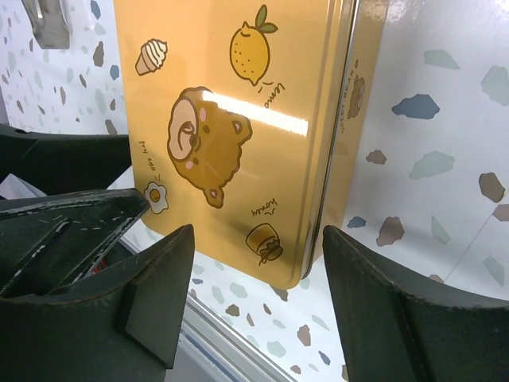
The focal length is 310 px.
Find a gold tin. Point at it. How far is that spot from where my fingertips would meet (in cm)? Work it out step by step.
Where the fingertips would meet: at (257, 233), depth ≈ 14.9 cm
Gold tin: at (246, 93), depth ≈ 12.7 cm
Forward = object depth - fingertip depth = 12.7 - 14.9 = -2.2 cm
Right of the fingertips ≈ -0.4 cm
Down from the fingertips ≈ -5.9 cm
Total distance = √(forward² + right² + down²) = √((-2.2)² + (-0.4)² + (-5.9)²) = 6.3 cm
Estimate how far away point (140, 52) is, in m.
0.152
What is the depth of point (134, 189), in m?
0.157
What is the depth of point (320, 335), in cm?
22.8
